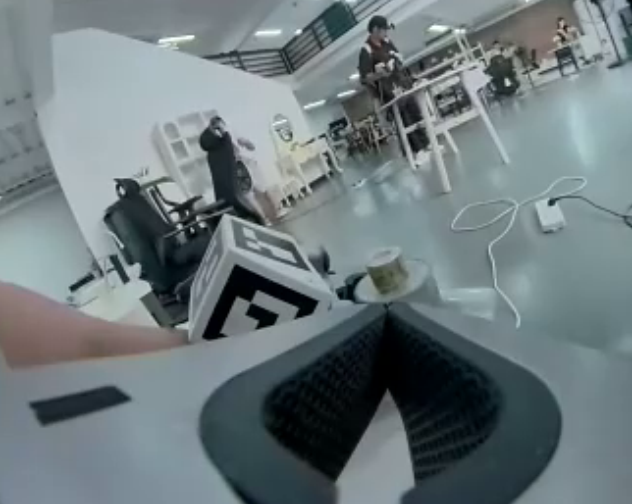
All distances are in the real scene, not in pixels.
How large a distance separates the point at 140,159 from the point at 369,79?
2.99 metres

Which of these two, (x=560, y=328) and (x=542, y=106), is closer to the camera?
(x=560, y=328)

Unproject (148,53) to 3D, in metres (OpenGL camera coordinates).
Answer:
(-2.675, 2.673, -3.608)

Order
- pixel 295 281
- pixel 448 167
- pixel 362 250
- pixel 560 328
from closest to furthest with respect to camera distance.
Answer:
pixel 295 281 → pixel 560 328 → pixel 362 250 → pixel 448 167

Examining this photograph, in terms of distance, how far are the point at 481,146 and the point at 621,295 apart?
231.5 centimetres

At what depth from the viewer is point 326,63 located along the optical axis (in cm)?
631.0

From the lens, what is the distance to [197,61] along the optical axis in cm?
418.8

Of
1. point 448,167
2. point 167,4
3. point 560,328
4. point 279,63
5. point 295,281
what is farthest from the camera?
point 279,63

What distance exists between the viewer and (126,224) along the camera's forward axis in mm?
2562

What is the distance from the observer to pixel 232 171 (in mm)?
1899

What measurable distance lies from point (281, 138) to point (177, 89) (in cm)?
197.3

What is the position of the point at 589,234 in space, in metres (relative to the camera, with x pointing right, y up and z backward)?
(0.951, -0.007, -0.785)

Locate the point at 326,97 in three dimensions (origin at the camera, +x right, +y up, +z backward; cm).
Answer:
(15.9, 414.6, -730.2)

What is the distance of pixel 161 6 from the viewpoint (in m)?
5.35

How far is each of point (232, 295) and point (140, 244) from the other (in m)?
2.78

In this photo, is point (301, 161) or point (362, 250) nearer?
point (362, 250)

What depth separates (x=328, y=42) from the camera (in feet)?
19.74

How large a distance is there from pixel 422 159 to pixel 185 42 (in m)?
8.07

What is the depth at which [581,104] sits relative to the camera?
1.83 m

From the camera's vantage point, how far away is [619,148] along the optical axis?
3.282ft

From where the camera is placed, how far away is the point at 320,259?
24.8 centimetres

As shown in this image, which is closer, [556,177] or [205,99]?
[556,177]

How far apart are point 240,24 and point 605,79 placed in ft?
30.37
